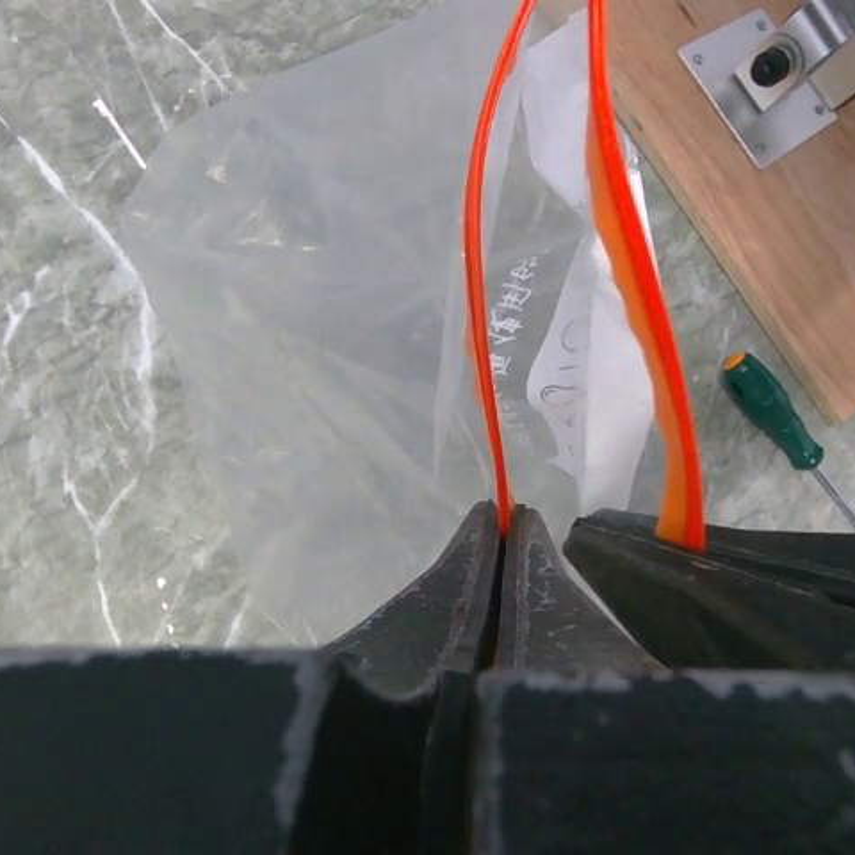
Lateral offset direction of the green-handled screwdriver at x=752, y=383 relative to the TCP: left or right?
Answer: Right.
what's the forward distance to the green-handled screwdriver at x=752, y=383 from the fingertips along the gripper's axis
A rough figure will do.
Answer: Approx. 24 cm.
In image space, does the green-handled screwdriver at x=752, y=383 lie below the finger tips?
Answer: No.
